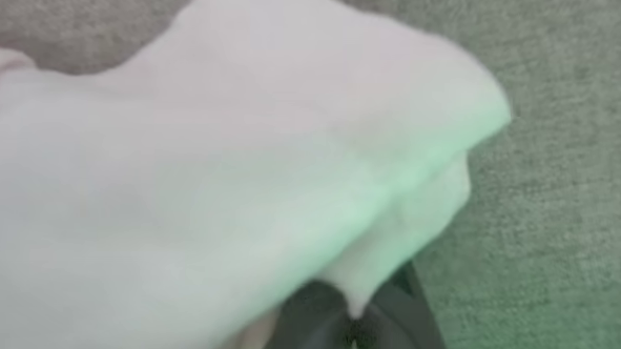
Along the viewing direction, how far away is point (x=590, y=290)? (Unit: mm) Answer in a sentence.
Relative to the camera, point (x=590, y=290) sits at a depth of 96 millimetres.
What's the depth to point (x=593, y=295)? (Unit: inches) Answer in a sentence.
Along the camera's viewing axis, point (x=593, y=295) is 3.8 inches out.
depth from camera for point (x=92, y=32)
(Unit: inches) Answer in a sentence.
The estimated depth of point (x=92, y=32) from the camera is 3.9 inches.
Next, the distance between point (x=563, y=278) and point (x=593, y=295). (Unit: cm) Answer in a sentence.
Measured in 3D, the distance from point (x=563, y=278) to point (x=593, y=295) is 0.6 centimetres.
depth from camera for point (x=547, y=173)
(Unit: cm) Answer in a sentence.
Measured from the camera, point (x=547, y=173) is 9.5 centimetres away.
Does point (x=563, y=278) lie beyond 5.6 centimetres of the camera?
Yes
